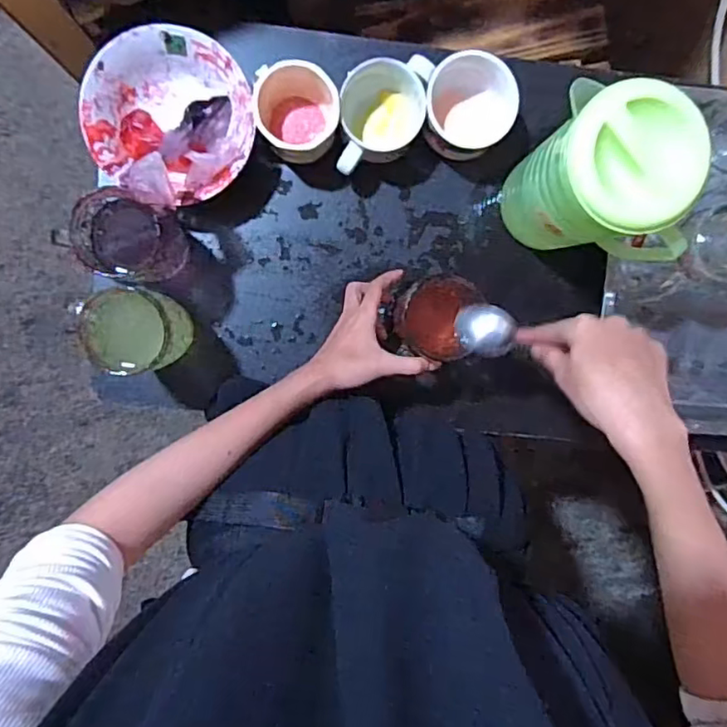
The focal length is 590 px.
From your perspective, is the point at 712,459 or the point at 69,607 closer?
the point at 69,607

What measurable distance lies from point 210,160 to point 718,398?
1.967ft

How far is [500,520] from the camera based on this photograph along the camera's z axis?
1.525ft

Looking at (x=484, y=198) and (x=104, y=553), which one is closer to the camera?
(x=104, y=553)

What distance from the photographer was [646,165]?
0.442 metres

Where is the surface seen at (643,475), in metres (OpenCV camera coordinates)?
(0.179, 0.072, 0.375)

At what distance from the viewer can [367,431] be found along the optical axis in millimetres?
485

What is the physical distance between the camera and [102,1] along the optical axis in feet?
2.082

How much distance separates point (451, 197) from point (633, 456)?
35.8cm

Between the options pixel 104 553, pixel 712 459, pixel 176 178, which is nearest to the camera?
pixel 104 553

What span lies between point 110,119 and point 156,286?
0.161 metres

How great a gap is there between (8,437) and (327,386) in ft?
3.722

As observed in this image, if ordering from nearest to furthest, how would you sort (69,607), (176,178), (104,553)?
(69,607), (104,553), (176,178)

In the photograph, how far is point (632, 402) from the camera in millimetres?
379

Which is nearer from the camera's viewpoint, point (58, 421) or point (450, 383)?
point (450, 383)

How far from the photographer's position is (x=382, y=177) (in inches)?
24.53

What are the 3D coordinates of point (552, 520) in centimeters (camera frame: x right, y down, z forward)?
(46.9, 39.1, 145.5)

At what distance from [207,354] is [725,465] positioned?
966 millimetres

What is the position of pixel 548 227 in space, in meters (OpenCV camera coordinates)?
(0.164, -0.119, 0.524)

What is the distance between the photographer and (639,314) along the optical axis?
646 mm

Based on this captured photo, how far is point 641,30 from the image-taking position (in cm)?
87.0

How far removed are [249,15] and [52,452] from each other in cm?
102.7

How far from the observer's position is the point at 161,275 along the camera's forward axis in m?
0.566
